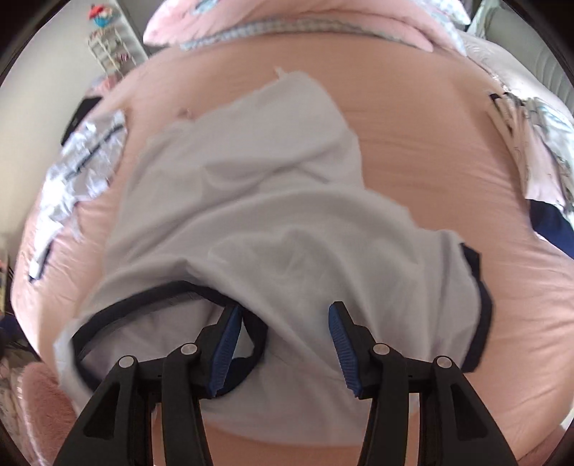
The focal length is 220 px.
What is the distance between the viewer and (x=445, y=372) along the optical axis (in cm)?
5.5

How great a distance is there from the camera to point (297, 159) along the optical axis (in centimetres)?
16.8

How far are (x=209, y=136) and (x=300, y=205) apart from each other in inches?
5.15

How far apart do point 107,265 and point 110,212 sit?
0.296 feet

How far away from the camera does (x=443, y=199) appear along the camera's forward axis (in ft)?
0.47

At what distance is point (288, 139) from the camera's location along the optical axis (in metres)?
0.18

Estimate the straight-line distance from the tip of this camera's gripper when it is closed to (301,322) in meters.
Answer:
0.01

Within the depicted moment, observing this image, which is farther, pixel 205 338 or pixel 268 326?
pixel 268 326

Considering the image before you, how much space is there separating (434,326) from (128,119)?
58.9 cm

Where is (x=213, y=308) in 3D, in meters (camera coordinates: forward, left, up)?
(0.150, 0.051, -0.042)

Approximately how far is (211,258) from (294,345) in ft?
0.25

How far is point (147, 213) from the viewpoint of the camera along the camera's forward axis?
0.17 m

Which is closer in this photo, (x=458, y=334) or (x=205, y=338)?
(x=205, y=338)

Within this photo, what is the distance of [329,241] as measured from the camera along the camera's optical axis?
136 millimetres

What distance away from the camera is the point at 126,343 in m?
0.14

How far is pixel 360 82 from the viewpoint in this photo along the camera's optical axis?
0.725ft

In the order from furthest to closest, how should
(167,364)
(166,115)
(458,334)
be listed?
(166,115), (458,334), (167,364)

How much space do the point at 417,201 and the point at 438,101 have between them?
19.6cm

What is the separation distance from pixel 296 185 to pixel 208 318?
118 millimetres

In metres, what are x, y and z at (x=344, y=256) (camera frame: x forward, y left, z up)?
(0.132, -0.037, -0.005)

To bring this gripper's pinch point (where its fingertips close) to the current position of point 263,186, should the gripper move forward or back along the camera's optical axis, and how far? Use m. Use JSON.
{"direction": "forward", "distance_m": 0.039}

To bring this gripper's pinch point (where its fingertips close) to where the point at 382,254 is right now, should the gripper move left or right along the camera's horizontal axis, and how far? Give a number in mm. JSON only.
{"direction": "right", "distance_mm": 60}

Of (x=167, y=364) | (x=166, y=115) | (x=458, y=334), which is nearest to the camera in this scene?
(x=167, y=364)

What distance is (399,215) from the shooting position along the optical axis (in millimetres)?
136

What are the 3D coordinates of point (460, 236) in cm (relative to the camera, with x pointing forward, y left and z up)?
(13.1, -13.6, 1.0)

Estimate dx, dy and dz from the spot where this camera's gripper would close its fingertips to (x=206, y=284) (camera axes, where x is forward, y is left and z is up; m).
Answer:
(0.010, 0.053, 0.013)

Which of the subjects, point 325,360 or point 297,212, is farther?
point 297,212
